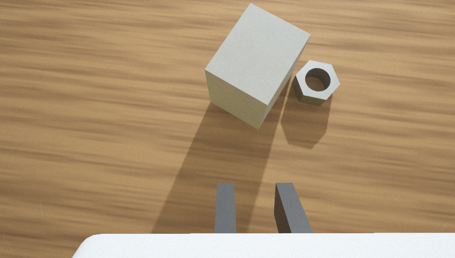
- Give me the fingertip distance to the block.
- Approximately 7.8 centimeters.
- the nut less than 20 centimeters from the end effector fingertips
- yes
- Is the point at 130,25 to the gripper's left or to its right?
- Left.
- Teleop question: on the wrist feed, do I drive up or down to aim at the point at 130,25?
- Up from the camera's view.
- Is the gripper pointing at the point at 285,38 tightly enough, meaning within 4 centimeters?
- no
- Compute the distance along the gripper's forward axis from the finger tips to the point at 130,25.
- The point at 130,25: 14.3 centimeters.
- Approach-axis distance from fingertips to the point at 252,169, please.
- It's 8.2 centimeters.
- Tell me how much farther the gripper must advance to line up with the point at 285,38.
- 7.7 centimeters forward.
